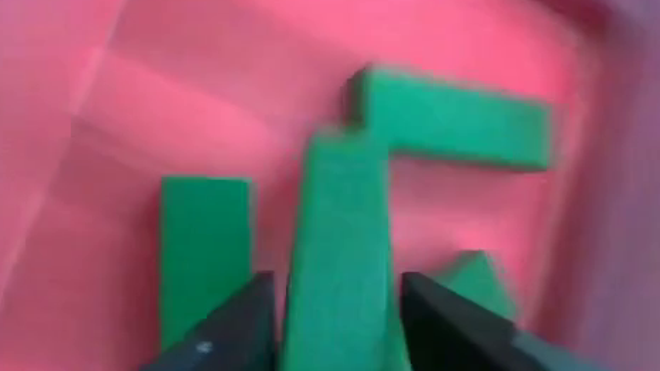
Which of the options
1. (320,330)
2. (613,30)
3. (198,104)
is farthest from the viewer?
(613,30)

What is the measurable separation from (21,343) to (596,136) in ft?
0.680

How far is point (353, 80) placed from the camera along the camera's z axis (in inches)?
6.12

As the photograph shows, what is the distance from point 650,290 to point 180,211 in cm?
15.0

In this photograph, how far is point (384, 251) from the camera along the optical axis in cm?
10.5

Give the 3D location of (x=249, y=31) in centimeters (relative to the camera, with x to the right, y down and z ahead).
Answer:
(-2.6, -4.8, 14.7)

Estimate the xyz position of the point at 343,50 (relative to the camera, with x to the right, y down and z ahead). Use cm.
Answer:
(0.4, -4.6, 16.0)

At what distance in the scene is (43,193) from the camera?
0.119 m

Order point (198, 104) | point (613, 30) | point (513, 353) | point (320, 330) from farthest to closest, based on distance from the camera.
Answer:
1. point (613, 30)
2. point (198, 104)
3. point (320, 330)
4. point (513, 353)

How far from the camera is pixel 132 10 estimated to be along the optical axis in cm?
13.3

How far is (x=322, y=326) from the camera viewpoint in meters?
0.093

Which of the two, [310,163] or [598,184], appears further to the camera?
[598,184]

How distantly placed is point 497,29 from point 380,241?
0.122 metres

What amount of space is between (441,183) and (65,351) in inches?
5.11

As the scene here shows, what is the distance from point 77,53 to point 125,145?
0.028 meters

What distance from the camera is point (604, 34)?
192 mm

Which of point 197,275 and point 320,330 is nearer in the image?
point 320,330

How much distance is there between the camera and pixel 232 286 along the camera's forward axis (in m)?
0.121

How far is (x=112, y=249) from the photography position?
0.409 feet

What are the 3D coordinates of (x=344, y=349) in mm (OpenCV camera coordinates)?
(3, 33, 91)

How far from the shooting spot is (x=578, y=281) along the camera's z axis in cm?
16.3

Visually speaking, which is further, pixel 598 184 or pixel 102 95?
pixel 598 184
